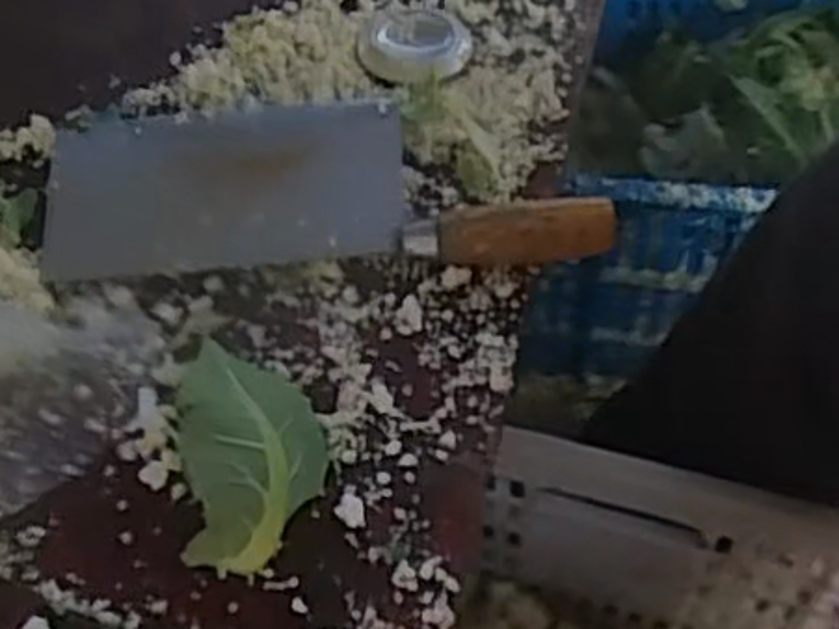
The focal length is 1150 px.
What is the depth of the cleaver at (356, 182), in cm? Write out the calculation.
Edge pixels: (45, 218), (611, 200)
Real size ≈ 28.2 cm
Apparent size = √((611 - 45)² + (218 - 200)²) = 566 px
Distance from the camera = focal length · real size / apparent size = 1150 · 28.2 / 566 = 57.3 cm
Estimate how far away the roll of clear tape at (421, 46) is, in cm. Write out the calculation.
Edge pixels: (357, 46), (473, 46)
Real size ≈ 6.5 cm
Apparent size = 473 - 357 = 116 px
Distance from the camera = focal length · real size / apparent size = 1150 · 6.5 / 116 = 64.4 cm
